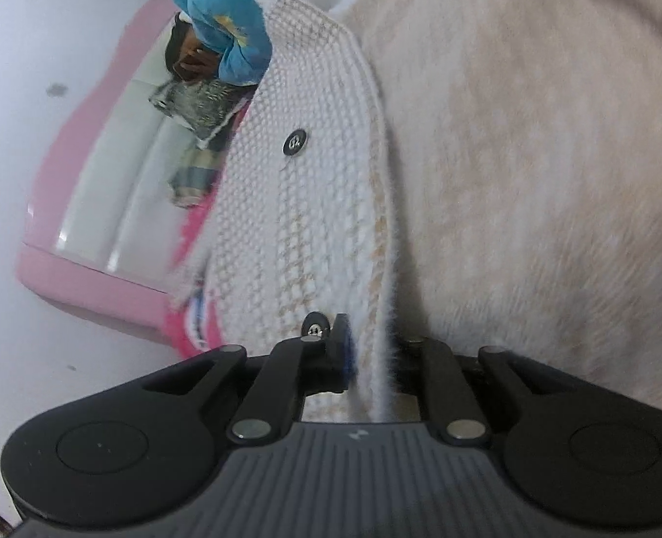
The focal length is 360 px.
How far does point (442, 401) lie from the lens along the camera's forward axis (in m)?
0.070

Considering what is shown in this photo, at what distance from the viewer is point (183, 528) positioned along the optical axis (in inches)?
1.56

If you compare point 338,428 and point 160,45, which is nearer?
point 338,428

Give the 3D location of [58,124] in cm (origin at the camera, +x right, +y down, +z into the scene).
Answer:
(-98.3, -49.3, 95.3)

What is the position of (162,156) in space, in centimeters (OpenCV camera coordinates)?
(-55.9, -35.9, 106.6)

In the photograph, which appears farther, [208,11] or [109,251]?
[109,251]

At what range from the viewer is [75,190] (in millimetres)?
917

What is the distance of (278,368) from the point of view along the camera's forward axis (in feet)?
0.277

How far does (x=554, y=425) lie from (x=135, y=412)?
3.25 inches

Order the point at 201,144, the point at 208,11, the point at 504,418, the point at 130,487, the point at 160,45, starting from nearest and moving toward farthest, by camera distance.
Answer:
the point at 130,487, the point at 504,418, the point at 208,11, the point at 201,144, the point at 160,45

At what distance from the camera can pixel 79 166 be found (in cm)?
95.8

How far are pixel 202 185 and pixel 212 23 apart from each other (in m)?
0.416

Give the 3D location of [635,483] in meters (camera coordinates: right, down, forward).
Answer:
(0.044, 0.033, 0.033)

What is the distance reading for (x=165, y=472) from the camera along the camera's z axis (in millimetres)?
50

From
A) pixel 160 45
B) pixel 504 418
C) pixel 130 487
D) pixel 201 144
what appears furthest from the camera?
pixel 160 45

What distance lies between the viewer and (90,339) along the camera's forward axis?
0.903 m

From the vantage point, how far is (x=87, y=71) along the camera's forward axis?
3.416 feet

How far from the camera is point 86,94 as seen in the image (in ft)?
3.358

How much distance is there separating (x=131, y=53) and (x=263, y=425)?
1625 mm

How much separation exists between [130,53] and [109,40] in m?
0.153

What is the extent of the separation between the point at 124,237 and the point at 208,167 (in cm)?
35.1

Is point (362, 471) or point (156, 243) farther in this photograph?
point (156, 243)

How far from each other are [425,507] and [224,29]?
2.458ft
